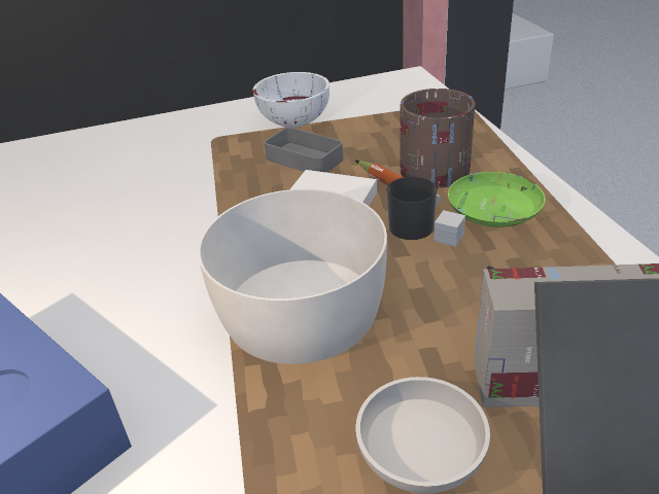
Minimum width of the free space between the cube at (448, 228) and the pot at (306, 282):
3.1 inches
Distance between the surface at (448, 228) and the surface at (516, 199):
4.1 inches
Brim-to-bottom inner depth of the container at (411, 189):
1.6 inches
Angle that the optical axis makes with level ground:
36 deg
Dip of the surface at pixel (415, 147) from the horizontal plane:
90 deg
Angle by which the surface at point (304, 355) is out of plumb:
14 deg
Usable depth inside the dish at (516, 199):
0.4 inches
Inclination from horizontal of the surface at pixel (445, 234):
90 deg
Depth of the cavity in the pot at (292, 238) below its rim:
2.8 inches
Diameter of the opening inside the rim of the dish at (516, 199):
3.6 inches
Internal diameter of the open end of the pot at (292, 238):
5.6 inches
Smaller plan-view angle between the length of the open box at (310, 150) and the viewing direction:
52 deg
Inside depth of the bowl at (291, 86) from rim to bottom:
1.8 inches
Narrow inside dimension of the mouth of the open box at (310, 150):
1.8 inches
